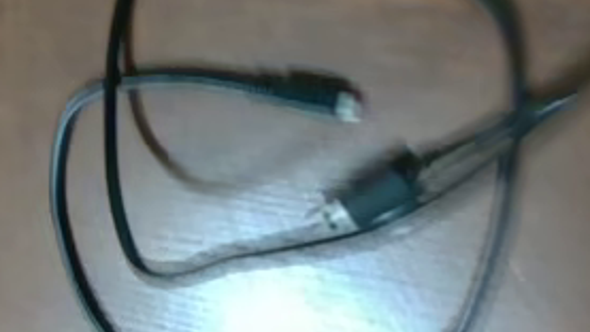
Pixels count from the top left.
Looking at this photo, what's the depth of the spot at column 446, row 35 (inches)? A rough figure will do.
8in
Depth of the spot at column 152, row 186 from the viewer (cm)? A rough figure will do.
25cm
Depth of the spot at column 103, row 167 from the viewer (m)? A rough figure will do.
0.25m
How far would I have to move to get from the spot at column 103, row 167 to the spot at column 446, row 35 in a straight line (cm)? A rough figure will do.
13cm
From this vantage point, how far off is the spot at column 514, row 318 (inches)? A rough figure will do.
9in
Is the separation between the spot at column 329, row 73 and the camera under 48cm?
Yep
